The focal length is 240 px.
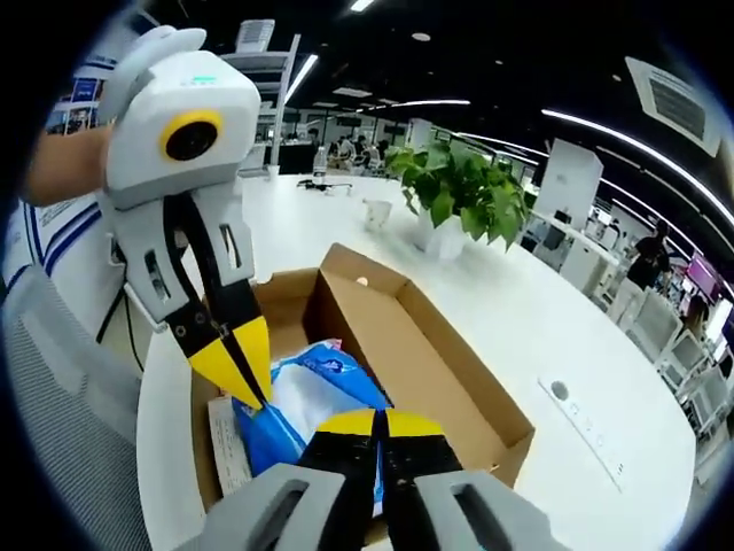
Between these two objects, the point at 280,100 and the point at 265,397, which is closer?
the point at 265,397

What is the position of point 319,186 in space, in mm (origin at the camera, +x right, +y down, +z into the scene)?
(-275, -508, 1035)

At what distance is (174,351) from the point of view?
24.4 cm

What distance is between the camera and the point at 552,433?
238 mm

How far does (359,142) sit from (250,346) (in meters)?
6.72

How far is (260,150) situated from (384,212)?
176.4cm

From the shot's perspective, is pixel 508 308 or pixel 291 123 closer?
pixel 508 308

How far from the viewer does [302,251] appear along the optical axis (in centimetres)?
51.8

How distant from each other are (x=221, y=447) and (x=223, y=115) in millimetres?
204

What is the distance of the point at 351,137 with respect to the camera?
545.4 cm

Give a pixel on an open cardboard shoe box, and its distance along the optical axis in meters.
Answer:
[430, 344], 0.331 meters

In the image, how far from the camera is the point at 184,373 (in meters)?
0.23

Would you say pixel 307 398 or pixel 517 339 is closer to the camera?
pixel 307 398

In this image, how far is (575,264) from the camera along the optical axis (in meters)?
2.18

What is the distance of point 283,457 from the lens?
0.10 meters

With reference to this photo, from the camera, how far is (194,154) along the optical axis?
0.203 ft

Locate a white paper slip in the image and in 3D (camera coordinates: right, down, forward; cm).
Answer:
(227, 445), at (-11.4, 11.4, 13.1)

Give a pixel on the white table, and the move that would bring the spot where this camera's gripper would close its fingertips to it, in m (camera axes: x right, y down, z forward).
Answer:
[539,333], offset (0.330, 0.026, 0.300)

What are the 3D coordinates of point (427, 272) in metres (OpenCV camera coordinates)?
(0.111, -0.050, 0.539)

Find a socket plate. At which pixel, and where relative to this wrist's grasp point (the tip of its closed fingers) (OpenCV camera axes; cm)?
(559, 392), offset (29.3, 10.8, 17.4)

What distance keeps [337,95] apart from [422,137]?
2.50 meters

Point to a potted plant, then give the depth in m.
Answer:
(459, 189), 0.472 m
